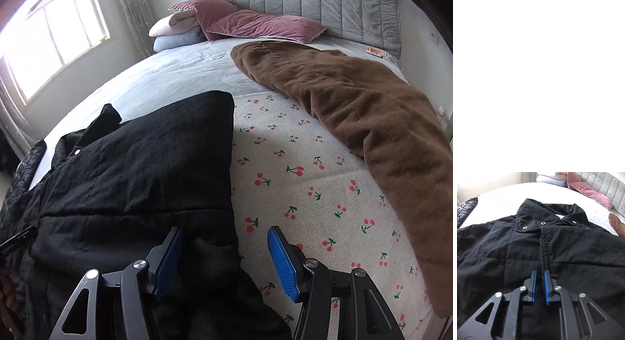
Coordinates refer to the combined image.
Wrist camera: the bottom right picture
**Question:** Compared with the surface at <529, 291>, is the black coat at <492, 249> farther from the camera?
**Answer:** Yes

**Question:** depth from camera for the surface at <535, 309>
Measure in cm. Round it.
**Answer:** The camera is 12 cm from the surface at <535, 309>.

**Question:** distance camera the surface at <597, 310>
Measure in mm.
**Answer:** Depth: 42 mm.

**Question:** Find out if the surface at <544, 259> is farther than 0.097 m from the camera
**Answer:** Yes

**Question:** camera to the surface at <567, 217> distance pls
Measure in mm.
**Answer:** The surface at <567, 217> sits about 211 mm away.

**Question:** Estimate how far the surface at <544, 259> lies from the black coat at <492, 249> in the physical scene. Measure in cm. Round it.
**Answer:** 11 cm or so.

